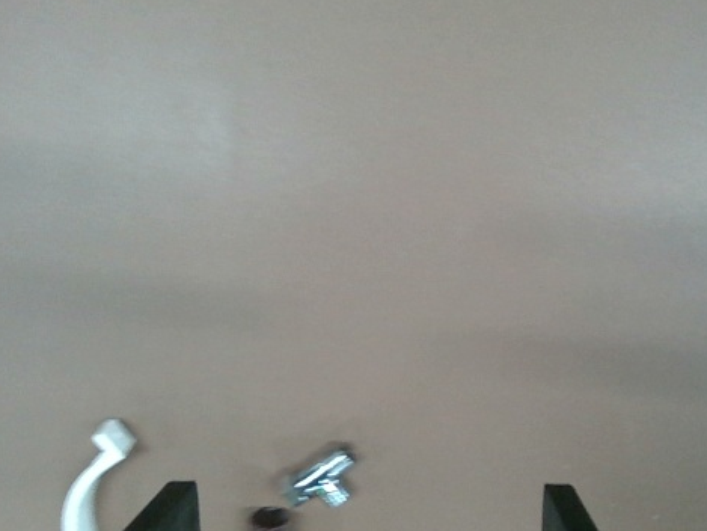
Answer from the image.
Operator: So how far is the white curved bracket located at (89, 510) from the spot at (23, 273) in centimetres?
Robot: 19.6
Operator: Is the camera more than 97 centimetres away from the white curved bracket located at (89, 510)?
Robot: no
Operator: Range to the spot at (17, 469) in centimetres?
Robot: 48.7
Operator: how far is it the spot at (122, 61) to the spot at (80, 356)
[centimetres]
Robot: 22.1
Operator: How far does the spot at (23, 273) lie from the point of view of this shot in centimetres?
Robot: 46.0
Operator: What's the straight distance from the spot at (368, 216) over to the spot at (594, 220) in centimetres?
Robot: 16.3
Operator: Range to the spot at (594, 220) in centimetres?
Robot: 40.7
